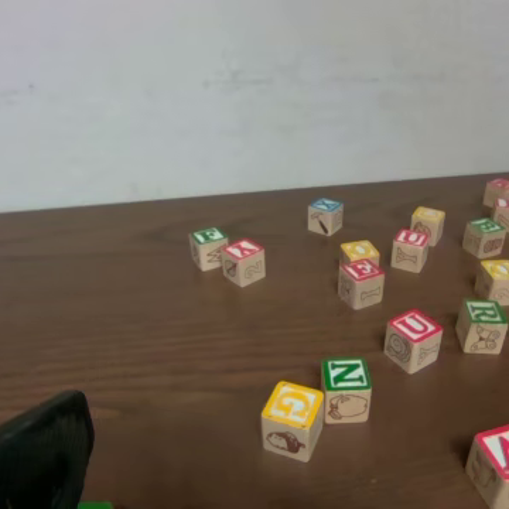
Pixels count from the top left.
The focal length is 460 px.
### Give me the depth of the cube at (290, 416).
265 millimeters

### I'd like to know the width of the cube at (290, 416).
36 millimeters

